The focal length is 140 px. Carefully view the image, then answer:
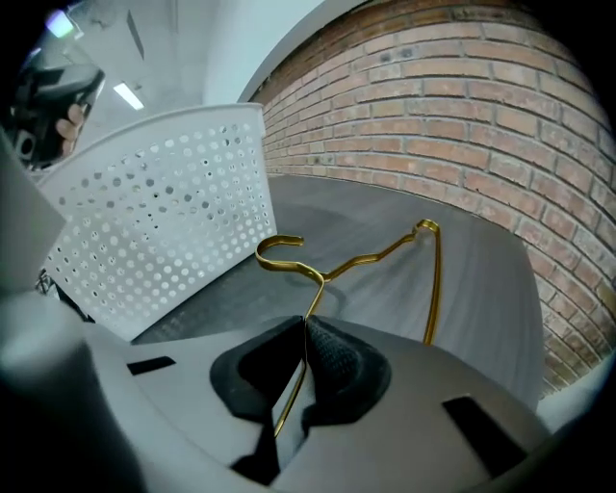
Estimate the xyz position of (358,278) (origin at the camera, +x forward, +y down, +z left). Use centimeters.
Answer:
(17.6, 4.4, -6.7)

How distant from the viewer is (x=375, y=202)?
36.5cm

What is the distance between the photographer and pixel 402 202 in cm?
35.1

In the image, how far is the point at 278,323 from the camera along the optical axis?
3.72 inches

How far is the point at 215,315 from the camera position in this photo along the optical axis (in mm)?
152

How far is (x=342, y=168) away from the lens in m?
0.59

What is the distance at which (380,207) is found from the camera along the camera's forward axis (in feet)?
1.11

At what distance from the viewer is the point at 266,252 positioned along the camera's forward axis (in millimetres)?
243

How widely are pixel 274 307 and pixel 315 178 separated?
0.69 m

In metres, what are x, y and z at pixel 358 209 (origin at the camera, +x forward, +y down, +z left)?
(0.339, -0.085, -0.129)

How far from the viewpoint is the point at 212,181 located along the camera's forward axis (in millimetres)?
151

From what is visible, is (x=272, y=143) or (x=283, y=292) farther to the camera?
(x=272, y=143)

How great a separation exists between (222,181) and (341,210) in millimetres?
267

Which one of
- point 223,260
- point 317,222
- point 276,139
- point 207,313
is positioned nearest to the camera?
point 207,313

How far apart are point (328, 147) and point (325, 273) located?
0.63m

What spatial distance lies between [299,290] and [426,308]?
15.0 cm

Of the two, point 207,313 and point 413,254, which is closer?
point 207,313

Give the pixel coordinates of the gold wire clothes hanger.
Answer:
(320,276)
